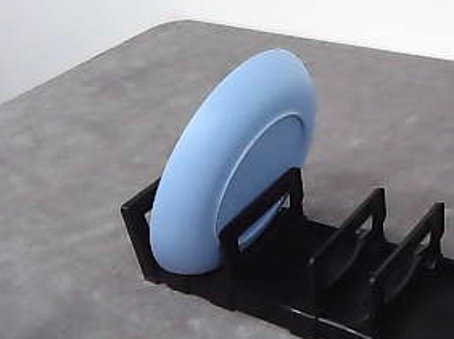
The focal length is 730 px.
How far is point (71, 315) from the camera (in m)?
0.621
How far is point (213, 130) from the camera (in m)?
0.491
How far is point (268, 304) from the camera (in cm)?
56.9
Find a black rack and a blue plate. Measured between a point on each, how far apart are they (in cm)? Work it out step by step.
Black rack: pixel (433, 317), depth ≈ 55.3 cm
Blue plate: pixel (250, 129), depth ≈ 51.7 cm
Difference across the image ≈ 19.4 cm
Depth difference = 55.3 - 51.7 = 3.6 cm
Distance = √(difference across the image² + depth difference²) = √(19.4² + 3.6²) = 19.7 cm
